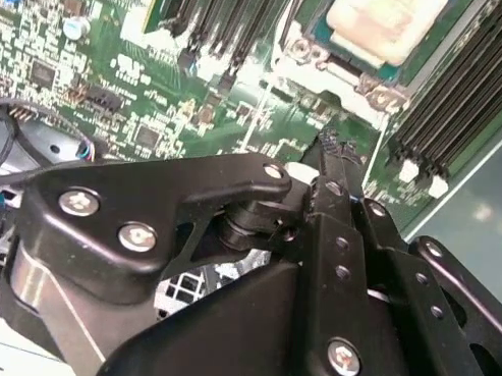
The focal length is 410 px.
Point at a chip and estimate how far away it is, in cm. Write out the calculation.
Position in the image: (42, 74)
Opposite edges: (31, 71), (54, 78)
Size in pixels = sqrt((54 - 31)^2 + (78 - 71)^2) = 24 px
Physical size: about 1.2 cm
Depth = focal length * physical size / size in pixels = 410 * 1.2 / 24 = 20.5 cm
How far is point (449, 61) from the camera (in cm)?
19.6
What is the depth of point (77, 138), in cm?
23.5
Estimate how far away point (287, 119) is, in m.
0.216
